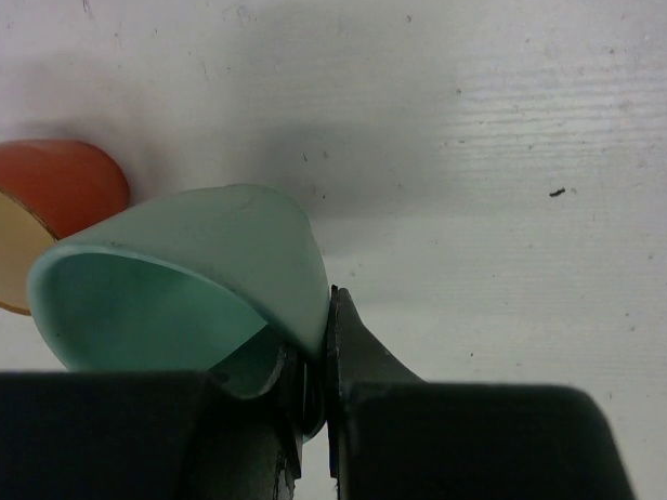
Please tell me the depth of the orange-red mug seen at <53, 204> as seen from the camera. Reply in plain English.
Looks like 0.141 m.
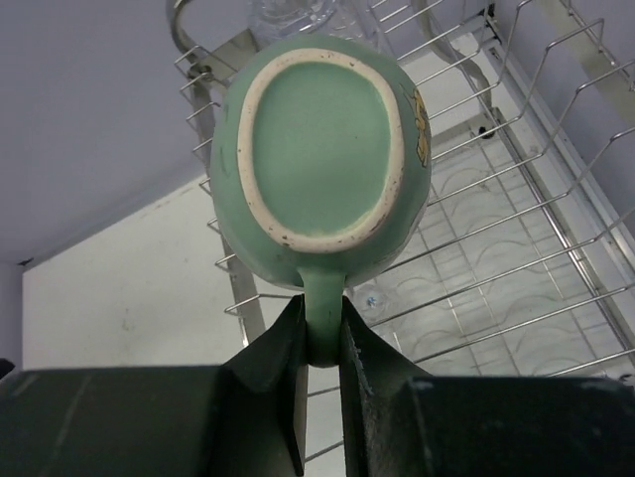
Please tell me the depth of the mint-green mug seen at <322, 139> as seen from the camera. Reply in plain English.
Looks like 0.098 m.
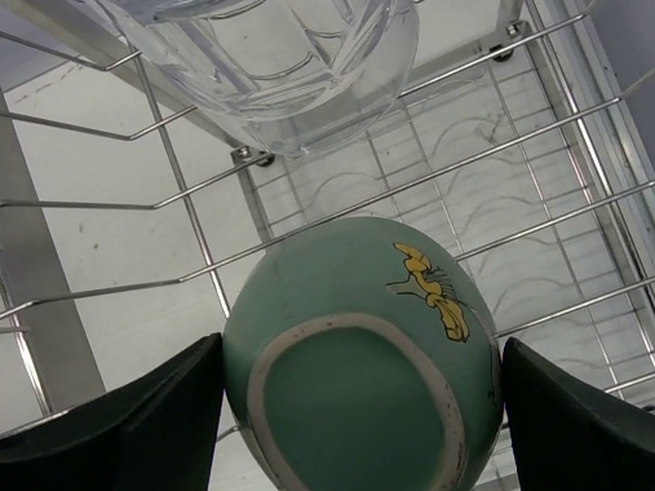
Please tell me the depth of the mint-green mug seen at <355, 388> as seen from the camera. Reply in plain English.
Looks like 0.116 m.
